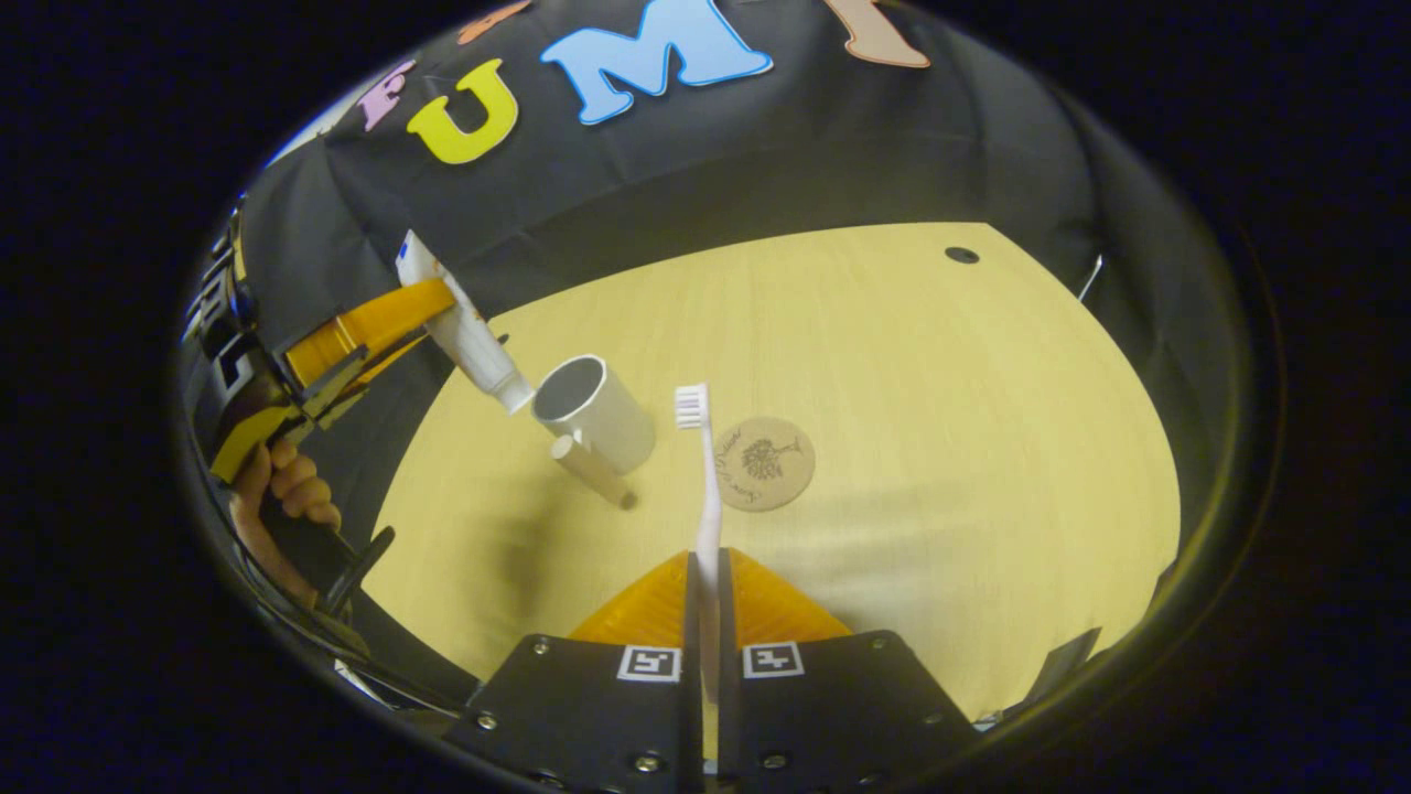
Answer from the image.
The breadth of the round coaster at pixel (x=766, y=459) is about 3.1 in.
